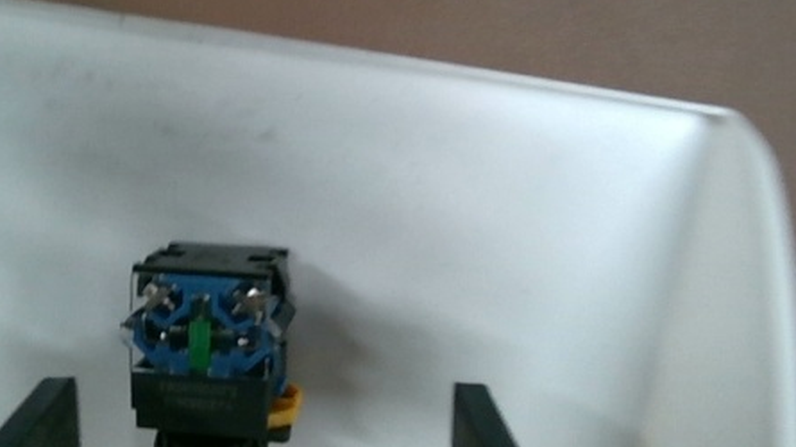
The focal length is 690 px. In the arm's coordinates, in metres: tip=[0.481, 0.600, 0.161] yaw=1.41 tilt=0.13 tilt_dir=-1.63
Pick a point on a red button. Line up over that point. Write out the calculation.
Red button: pixel (208, 344)
Going straight down, the gripper lands at: (270, 401)
Error right in the picture ≈ -0.015 m
Error up in the picture ≈ 0.015 m
Picture right, in the arm's axes = (cos(yaw), sin(yaw)) = (cos(1.41), sin(1.41)) = (0.160, 0.987)
Picture up, in the arm's axes = (-sin(yaw), cos(yaw)) = (-0.987, 0.160)
Move = error right × picture right + error up × picture up = -0.015 × (0.160, 0.987) + 0.015 × (-0.987, 0.160) = (-0.017, -0.012) m
Target = tip + move = (0.481, 0.600) + (-0.017, -0.012) = (0.464, 0.588) m
Length of the move = √((-0.017)² + (-0.012)²) = 0.021 m
Lined up before the move (within 0.02 m)? 0.021 ≥ 0.02, so no
